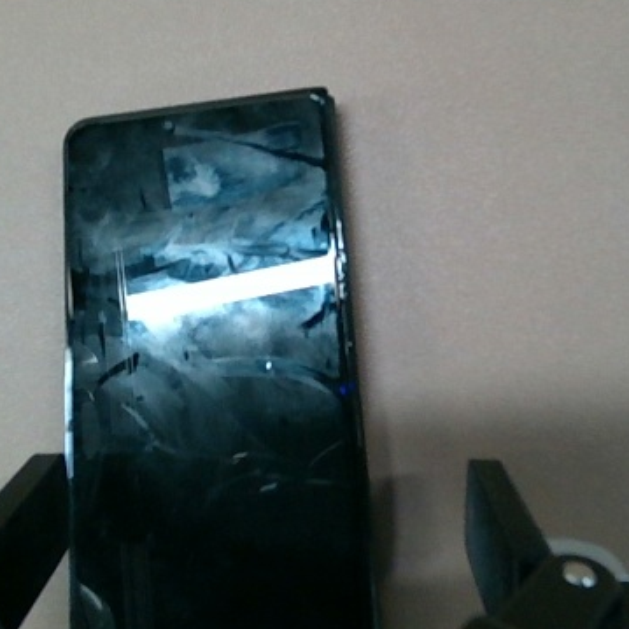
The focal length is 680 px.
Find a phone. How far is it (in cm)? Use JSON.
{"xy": [218, 470], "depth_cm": 15.5}
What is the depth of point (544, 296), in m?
0.169
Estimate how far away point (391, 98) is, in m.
0.182
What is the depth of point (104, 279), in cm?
16.6
